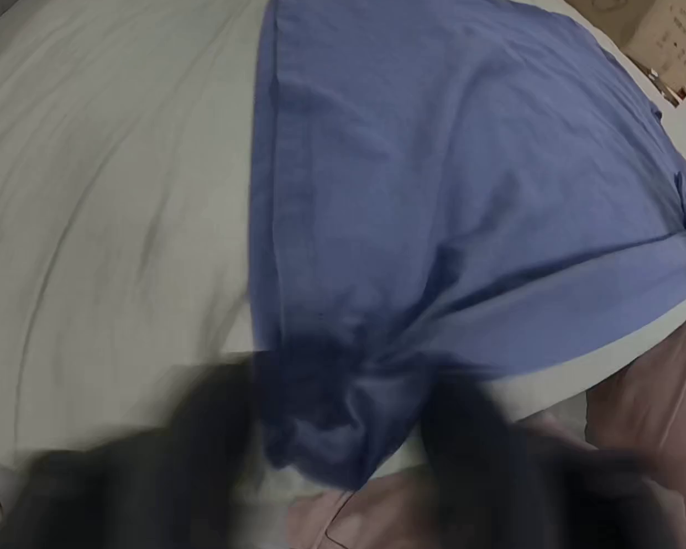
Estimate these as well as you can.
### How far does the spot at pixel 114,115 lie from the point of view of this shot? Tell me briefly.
It's 14 centimeters away.

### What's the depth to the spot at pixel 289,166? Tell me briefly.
16 centimeters.

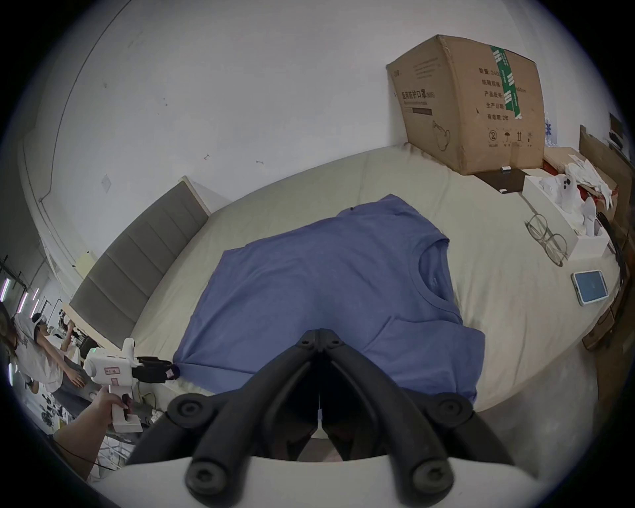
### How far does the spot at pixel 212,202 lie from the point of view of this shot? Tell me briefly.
It's 129 centimeters away.

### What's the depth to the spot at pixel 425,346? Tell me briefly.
22 centimeters.

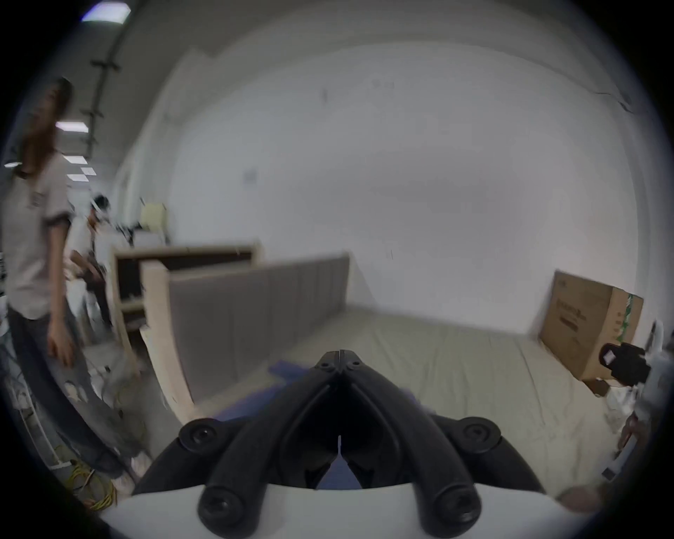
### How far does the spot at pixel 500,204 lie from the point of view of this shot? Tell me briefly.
It's 96 centimeters away.

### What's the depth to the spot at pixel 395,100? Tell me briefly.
113 centimeters.

